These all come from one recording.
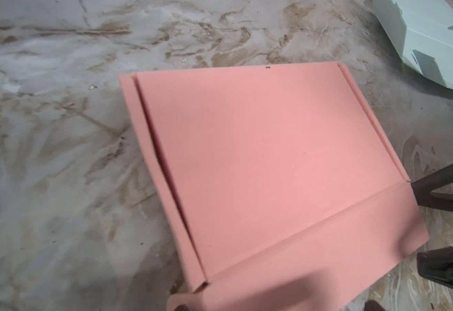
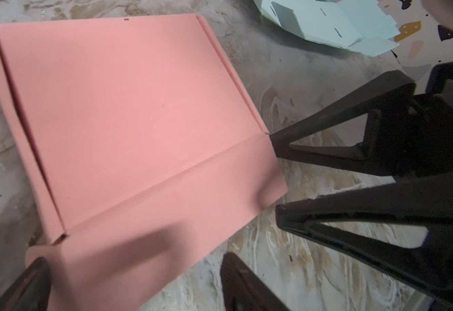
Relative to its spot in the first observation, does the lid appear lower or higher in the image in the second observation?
higher
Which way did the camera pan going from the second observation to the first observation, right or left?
left
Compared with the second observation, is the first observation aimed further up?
yes
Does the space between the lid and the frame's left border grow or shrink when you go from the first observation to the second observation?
shrink
